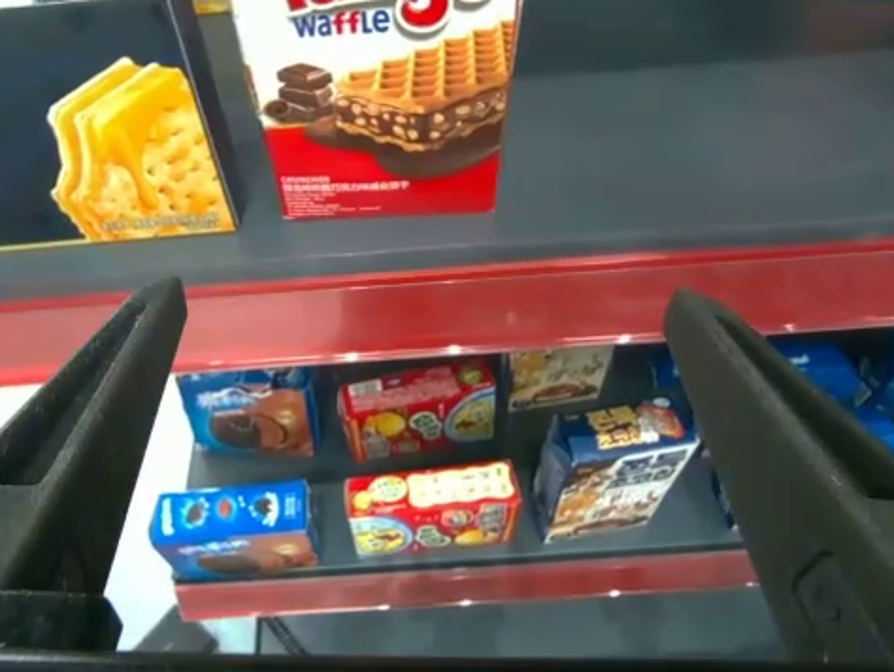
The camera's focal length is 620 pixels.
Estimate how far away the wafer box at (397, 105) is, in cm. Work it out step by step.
Physical size ≈ 9.3 cm
Endpoints: (257, 105), (506, 105)
Size in pixels = 506 - 257 = 249 px
Depth = focal length * physical size / size in pixels = 620 * 9.3 / 249 = 23.2 cm
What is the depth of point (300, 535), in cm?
49.1
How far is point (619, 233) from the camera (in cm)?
25.4
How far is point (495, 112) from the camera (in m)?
0.232
